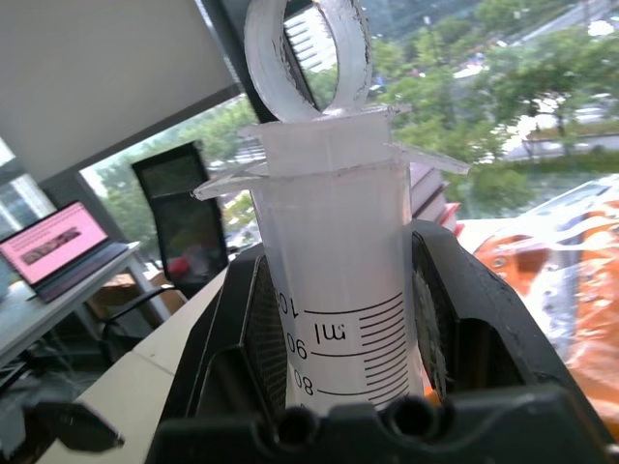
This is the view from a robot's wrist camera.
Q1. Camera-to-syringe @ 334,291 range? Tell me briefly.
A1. In camera coordinates, the syringe @ 334,291 has a depth of 8.0cm.

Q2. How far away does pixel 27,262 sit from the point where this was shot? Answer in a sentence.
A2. Seen from the camera, pixel 27,262 lies at a depth of 114.9cm.

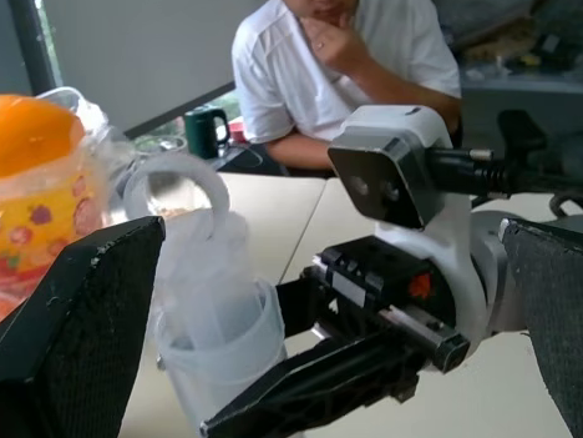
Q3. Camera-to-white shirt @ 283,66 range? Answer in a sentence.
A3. In camera coordinates, the white shirt @ 283,66 has a depth of 99.8cm.

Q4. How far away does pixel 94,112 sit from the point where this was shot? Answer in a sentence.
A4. Seen from the camera, pixel 94,112 lies at a depth of 50.7cm.

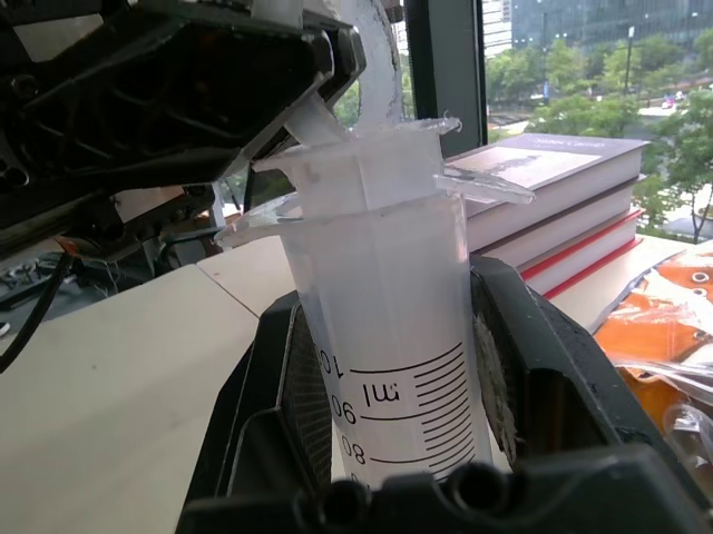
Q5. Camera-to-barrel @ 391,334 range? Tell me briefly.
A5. In camera coordinates, the barrel @ 391,334 has a depth of 7.7cm.

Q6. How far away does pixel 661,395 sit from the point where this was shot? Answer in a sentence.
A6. Seen from the camera, pixel 661,395 lies at a depth of 21.0cm.

